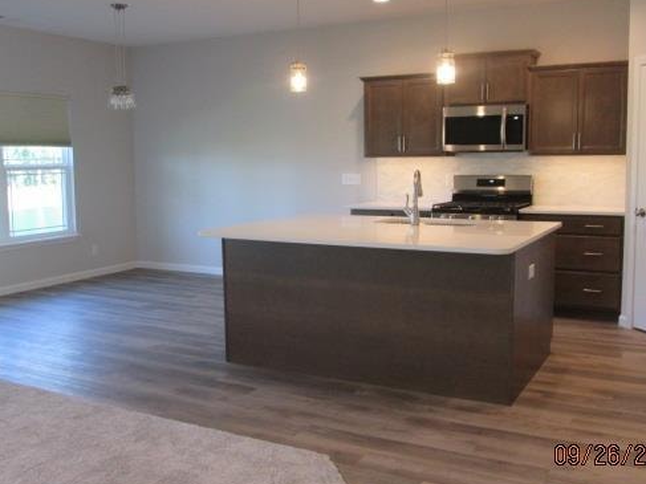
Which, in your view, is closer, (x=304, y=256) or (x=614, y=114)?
(x=304, y=256)

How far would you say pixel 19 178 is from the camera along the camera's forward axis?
23.3ft

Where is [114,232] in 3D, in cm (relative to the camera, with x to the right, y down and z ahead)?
(-247, -11, 823)

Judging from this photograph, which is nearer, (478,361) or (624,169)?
(478,361)

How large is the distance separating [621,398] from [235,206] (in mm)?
4927

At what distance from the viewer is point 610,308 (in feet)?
18.4

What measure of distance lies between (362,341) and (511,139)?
2.78 meters

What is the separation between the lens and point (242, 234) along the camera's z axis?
4.12 meters

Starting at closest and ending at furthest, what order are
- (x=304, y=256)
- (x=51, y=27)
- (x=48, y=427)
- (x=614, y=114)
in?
(x=48, y=427), (x=304, y=256), (x=614, y=114), (x=51, y=27)

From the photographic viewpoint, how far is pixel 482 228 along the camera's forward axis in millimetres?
4226

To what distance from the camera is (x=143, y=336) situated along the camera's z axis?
5267 millimetres

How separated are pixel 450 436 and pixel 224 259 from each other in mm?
1842

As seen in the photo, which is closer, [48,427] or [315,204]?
[48,427]

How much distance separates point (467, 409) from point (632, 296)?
2.39 m

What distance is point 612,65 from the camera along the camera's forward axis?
5.61 metres

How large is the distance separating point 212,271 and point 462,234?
14.8 ft

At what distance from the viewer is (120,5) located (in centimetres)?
593

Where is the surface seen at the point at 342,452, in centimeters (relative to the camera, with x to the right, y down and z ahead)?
(9, 97, 321)

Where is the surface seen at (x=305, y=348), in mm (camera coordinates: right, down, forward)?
(-106, 647, 4261)

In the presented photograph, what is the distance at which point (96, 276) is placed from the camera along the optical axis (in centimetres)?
791

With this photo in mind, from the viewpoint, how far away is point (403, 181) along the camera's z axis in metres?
6.87

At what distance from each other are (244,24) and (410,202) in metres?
2.43

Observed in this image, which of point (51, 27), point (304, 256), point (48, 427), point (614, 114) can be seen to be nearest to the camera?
point (48, 427)
